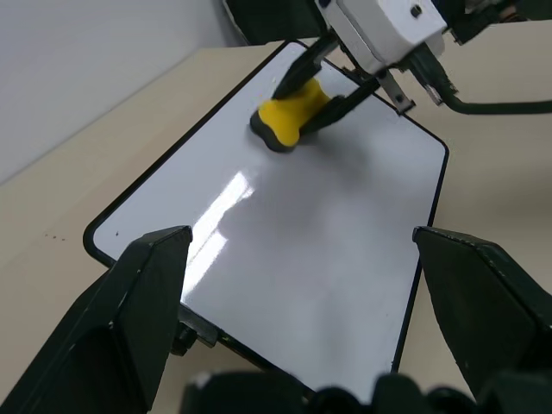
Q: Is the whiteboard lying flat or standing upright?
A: Lying flat.
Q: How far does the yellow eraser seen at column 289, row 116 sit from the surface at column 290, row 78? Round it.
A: 3 centimeters
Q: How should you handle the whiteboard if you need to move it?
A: Grip it by its black edge.
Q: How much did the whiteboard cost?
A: I can't tell its price from this photo.
